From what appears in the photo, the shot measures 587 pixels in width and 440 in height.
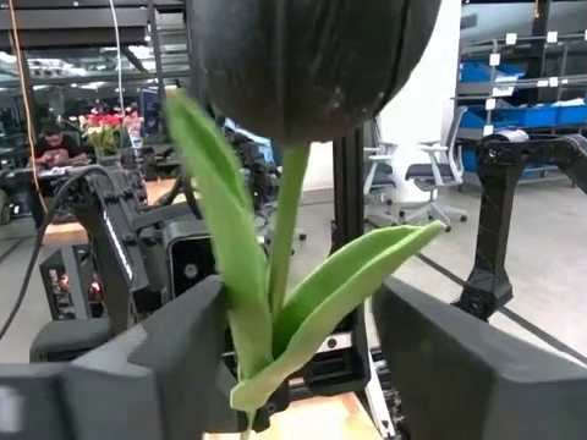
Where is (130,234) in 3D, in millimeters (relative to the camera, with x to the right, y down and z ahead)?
(-167, 14, 394)

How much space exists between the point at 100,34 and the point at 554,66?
5.201m

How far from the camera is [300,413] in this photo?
2.085 feet

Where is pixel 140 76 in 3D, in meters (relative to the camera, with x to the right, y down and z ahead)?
(-1.609, -1.504, 4.039)

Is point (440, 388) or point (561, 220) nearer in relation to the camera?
point (440, 388)

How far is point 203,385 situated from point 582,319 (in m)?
2.926

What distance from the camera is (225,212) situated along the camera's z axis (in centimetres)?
9.2

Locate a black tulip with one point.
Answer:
(300,61)

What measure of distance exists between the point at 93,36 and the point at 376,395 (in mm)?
4535

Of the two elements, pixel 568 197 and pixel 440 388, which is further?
pixel 568 197

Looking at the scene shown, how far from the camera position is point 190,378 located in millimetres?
70

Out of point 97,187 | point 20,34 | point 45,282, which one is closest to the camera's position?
point 97,187

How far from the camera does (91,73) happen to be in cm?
398.0

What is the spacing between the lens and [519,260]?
3.187 meters

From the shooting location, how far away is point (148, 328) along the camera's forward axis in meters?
0.071

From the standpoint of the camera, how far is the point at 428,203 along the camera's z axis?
413.0cm

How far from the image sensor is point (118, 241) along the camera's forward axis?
39.2cm

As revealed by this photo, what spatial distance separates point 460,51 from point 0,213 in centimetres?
523.8
